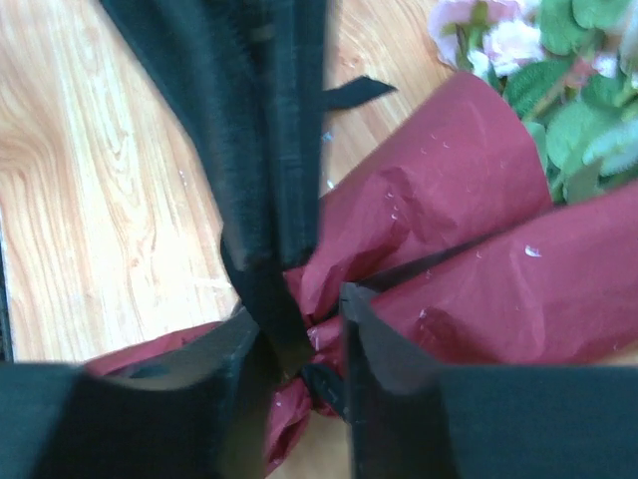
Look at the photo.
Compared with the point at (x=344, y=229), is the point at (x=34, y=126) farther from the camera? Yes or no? yes
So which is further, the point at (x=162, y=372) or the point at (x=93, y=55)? the point at (x=93, y=55)
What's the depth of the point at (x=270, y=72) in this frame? 6.0 centimeters
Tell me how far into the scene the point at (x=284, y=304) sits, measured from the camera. 9.2 centimeters
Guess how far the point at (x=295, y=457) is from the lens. 22.5 centimeters
